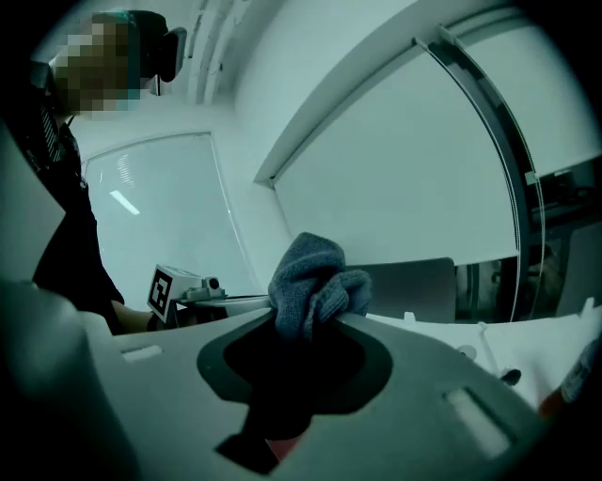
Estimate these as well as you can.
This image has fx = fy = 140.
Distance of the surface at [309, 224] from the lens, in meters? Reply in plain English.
The range from the camera to the surface at [309, 224] is 1.012 m.

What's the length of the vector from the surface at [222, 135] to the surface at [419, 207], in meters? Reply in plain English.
The distance from the surface at [222, 135] to the surface at [419, 207] is 1.553 m.

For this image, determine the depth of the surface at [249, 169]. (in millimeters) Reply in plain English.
The camera is separated from the surface at [249, 169] by 1148 mm.

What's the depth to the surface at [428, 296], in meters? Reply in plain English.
The distance from the camera to the surface at [428, 296] is 0.355 m.

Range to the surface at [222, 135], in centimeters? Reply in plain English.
From the lens, the surface at [222, 135] is about 105.2 cm away.

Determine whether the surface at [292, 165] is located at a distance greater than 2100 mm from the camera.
No

